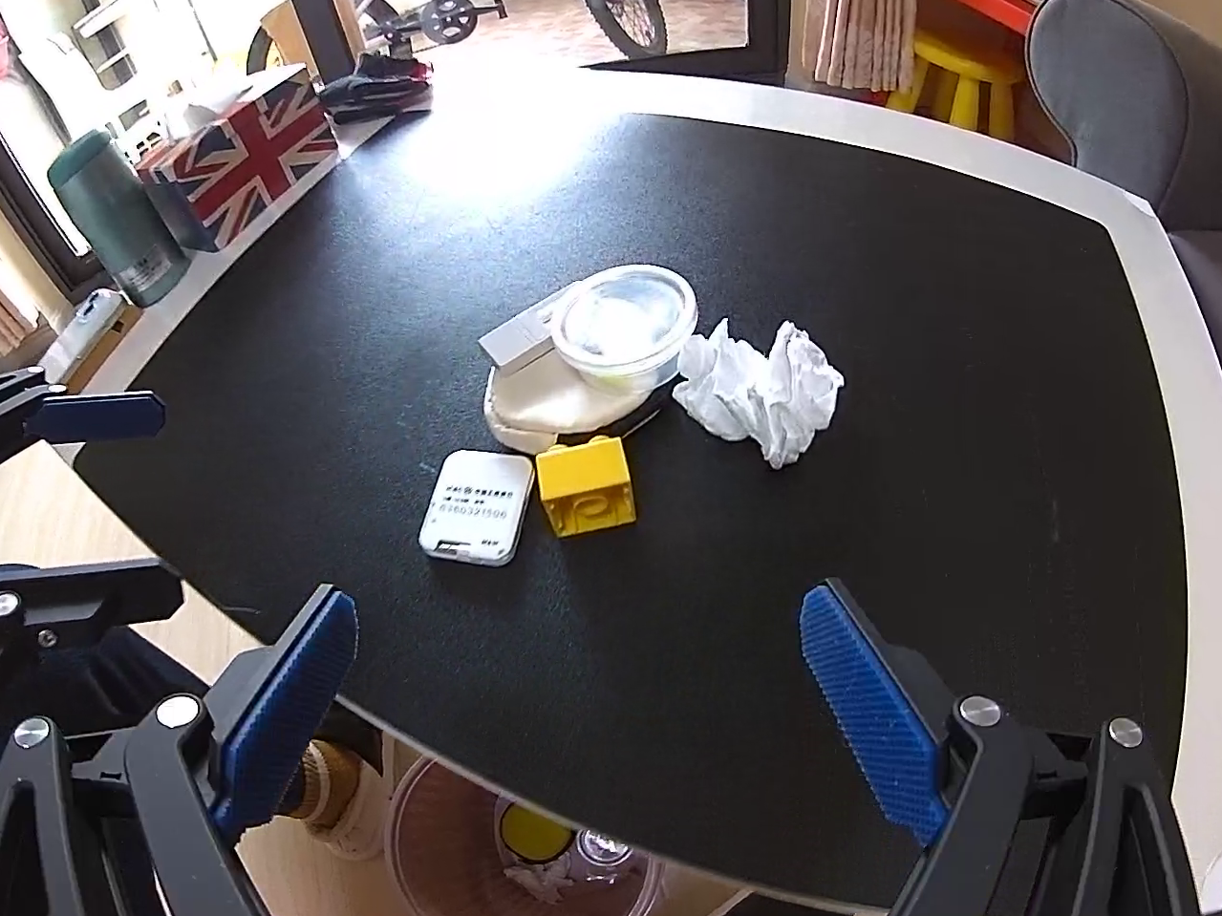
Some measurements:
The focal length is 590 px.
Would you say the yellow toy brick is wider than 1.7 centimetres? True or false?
True.

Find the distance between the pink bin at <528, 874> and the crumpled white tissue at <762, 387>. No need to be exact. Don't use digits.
Fifty-five centimetres.

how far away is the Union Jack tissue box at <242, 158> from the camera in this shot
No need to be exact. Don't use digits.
Forty centimetres.

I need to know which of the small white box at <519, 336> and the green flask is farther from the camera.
The green flask.

